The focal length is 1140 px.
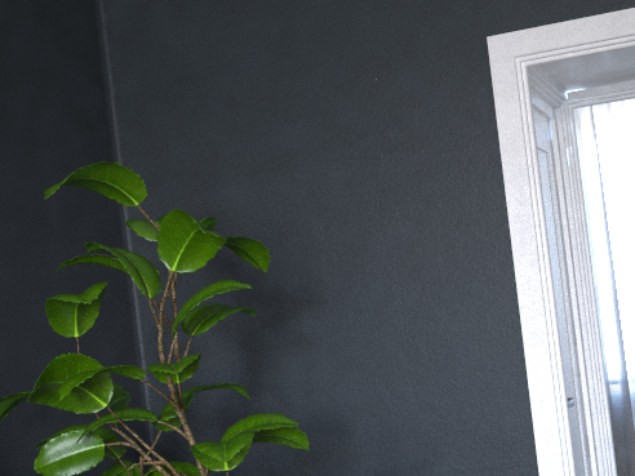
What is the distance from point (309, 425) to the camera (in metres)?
3.78

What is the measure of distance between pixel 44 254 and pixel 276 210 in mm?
772

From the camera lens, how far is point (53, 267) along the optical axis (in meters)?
3.62

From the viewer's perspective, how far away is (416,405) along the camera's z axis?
3652 mm

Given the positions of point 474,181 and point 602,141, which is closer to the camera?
point 474,181

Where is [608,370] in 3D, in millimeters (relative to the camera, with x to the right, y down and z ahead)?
(2035, 928, 7901)

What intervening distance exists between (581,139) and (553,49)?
4.62 m

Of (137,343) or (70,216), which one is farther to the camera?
(137,343)

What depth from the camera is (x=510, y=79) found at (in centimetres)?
354

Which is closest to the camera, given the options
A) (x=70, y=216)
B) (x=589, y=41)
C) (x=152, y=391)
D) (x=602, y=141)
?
(x=589, y=41)

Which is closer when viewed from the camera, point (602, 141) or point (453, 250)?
point (453, 250)

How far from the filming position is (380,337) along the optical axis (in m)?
3.70

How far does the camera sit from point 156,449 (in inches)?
157

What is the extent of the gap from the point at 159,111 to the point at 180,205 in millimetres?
336

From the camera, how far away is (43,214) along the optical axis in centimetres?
361

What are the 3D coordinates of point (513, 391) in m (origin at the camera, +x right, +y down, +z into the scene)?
(0.61, 0.48, 3.54)

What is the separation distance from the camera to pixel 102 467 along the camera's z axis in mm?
3703

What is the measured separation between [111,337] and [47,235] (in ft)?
1.49

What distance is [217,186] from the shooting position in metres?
3.93

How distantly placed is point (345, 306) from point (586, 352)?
113 cm

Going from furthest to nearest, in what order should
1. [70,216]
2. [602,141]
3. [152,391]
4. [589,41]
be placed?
[602,141] → [152,391] → [70,216] → [589,41]

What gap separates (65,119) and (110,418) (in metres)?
1.34

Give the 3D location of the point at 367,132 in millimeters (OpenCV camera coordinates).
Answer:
(162, -342, 3741)
